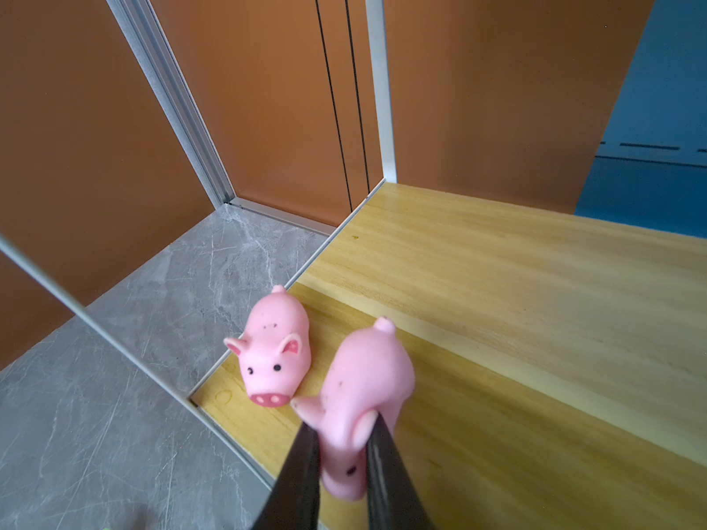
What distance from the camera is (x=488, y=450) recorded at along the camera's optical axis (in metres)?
0.111

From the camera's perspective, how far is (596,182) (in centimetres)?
27.6

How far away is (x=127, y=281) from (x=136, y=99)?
0.286 m

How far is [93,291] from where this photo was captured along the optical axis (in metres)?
0.490

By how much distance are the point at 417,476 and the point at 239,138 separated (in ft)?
1.793

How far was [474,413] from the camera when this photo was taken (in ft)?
0.395

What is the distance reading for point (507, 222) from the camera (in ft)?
0.633

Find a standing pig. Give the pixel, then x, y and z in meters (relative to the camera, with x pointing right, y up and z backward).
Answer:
[272, 358], at (-0.034, -0.036, -0.122)

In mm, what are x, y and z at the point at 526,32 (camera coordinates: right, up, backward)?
(136, 172, -235)

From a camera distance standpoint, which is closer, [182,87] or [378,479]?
[378,479]

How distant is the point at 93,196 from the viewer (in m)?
0.460

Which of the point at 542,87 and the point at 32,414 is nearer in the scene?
the point at 542,87

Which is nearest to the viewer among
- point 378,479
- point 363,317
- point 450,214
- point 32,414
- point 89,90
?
point 378,479

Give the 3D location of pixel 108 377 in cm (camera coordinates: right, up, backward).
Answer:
(-29.9, -12.7, -35.4)

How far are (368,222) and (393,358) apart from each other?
13.6 centimetres

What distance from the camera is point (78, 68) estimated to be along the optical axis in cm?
41.2

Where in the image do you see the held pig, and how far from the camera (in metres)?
(365, 390), 0.085 metres

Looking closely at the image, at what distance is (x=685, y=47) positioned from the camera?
0.658 feet

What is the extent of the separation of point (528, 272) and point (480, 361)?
0.196 ft
